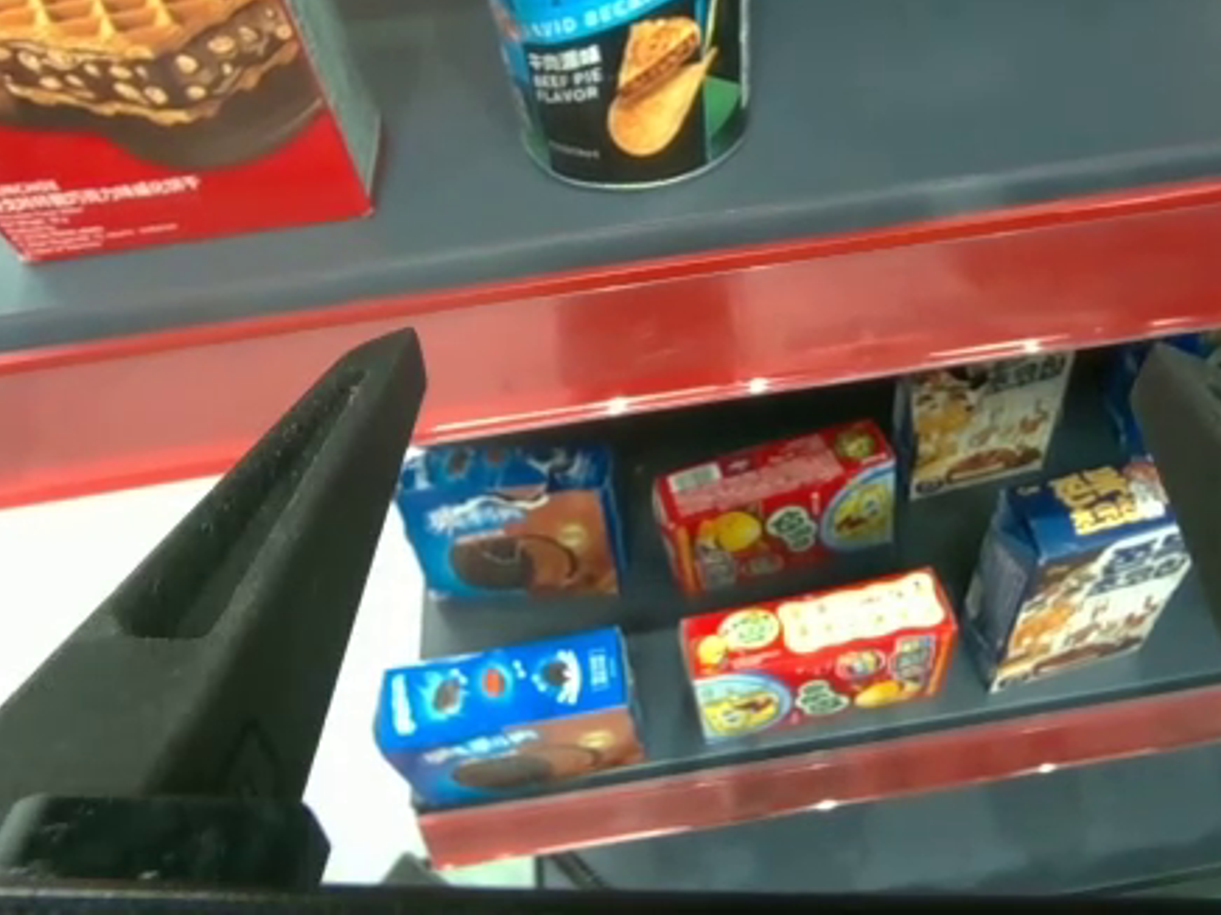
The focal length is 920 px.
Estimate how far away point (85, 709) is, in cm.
7.1
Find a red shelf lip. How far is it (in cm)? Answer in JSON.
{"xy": [93, 415], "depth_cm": 23.4}
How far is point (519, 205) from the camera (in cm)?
24.6
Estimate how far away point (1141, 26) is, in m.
0.28
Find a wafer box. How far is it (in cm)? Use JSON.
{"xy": [99, 48], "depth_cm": 20.3}
